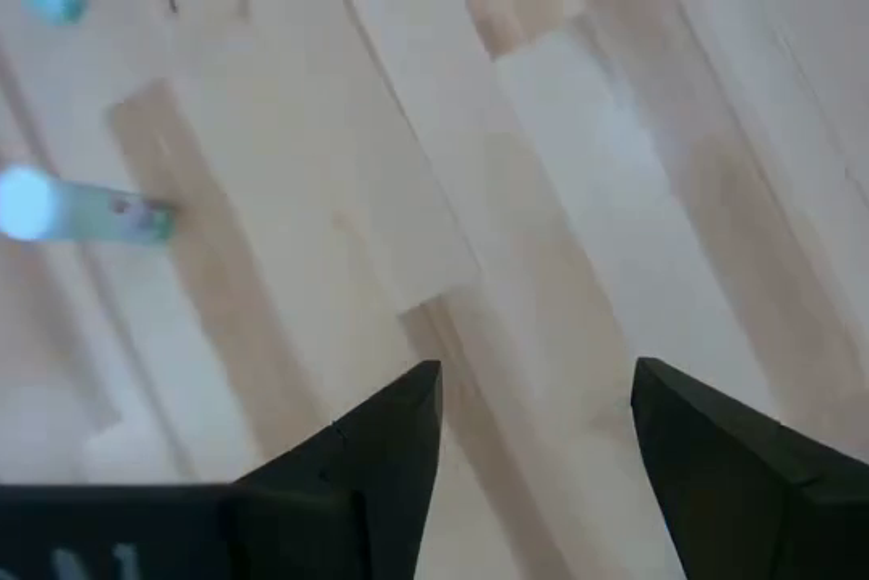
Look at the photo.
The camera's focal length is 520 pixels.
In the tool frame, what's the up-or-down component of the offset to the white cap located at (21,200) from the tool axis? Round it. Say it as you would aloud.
Two centimetres up.
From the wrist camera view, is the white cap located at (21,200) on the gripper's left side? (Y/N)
Y.
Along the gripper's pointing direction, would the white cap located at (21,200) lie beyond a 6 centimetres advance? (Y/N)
Y.
